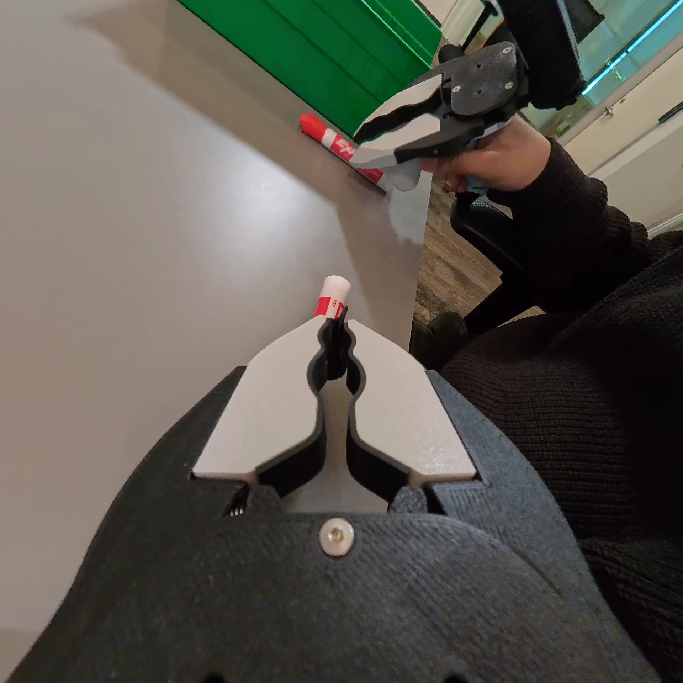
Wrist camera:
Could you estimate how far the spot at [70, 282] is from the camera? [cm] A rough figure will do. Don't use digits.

fifteen centimetres

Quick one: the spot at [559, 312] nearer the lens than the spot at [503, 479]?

no

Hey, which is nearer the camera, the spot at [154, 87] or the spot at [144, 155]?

the spot at [144, 155]

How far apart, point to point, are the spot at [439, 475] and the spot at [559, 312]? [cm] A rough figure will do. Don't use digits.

forty-four centimetres

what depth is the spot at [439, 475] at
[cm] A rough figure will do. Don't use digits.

six centimetres

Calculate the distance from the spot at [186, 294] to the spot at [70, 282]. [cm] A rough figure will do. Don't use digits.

five centimetres

